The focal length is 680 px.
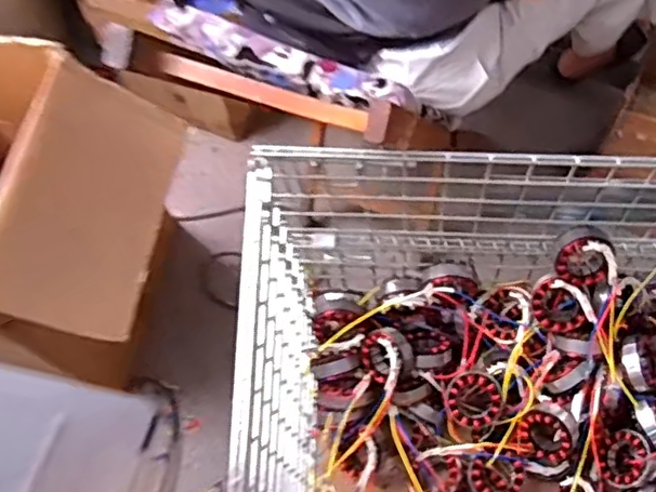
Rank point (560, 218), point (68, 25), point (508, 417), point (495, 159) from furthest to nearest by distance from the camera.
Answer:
point (68, 25), point (508, 417), point (560, 218), point (495, 159)

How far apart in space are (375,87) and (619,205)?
1.155 ft

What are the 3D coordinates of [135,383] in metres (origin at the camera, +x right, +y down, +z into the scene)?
(-0.334, 0.252, 1.277)

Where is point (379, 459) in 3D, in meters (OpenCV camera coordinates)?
(0.086, 0.339, 1.049)

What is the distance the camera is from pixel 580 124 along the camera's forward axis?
1.466 m

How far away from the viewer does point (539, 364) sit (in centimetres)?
103.2

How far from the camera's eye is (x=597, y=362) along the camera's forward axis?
37.33 inches

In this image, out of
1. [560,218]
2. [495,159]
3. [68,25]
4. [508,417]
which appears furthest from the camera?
[68,25]

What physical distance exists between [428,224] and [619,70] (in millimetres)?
672

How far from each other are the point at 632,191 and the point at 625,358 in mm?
272

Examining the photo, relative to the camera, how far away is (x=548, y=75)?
1.440 meters

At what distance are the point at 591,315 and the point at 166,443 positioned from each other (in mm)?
787

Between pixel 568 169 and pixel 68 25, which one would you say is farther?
pixel 68 25

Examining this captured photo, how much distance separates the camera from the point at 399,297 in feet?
3.423

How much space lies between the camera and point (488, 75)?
98.9cm

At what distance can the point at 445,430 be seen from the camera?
105.4cm

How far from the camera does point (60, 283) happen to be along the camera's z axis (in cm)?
96.3

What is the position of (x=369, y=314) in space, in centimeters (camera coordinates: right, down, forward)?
(7.3, 11.0, 107.1)

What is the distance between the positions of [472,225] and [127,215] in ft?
1.632

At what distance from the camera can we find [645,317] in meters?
1.012

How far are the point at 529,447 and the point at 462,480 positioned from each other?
12.2 cm

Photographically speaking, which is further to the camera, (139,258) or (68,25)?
(68,25)
